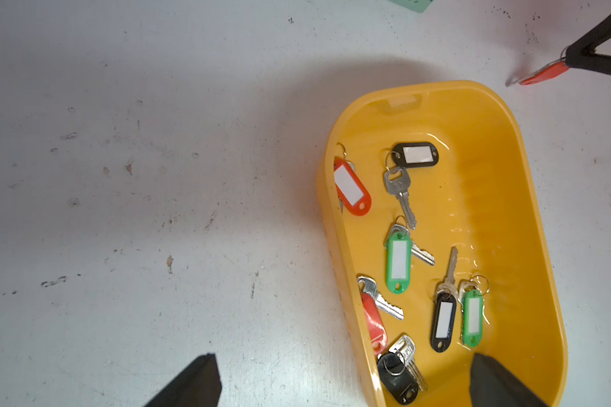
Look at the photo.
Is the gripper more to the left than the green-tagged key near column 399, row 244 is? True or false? true
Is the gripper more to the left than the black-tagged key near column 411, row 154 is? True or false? true
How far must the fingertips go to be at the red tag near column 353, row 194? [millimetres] about 153mm
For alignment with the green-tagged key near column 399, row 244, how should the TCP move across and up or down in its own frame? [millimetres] 49mm right, 48mm down
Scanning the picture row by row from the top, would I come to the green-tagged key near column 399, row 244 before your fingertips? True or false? true
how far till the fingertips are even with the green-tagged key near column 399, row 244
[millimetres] about 144mm
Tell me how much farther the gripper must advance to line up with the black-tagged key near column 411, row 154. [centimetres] about 18.9cm
